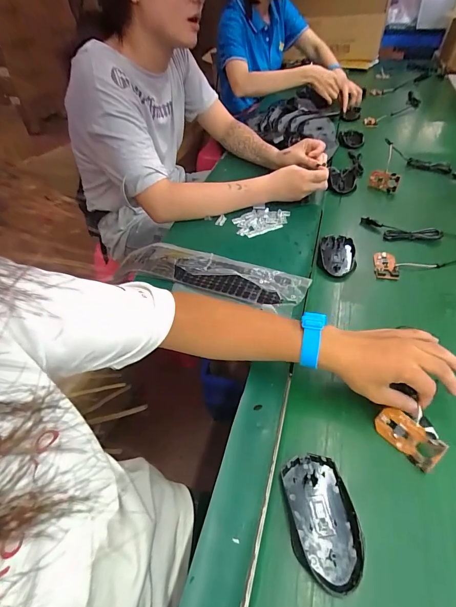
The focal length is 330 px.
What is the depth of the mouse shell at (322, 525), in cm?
32.7
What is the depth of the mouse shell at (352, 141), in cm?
99.5
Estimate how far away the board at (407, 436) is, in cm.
37.3
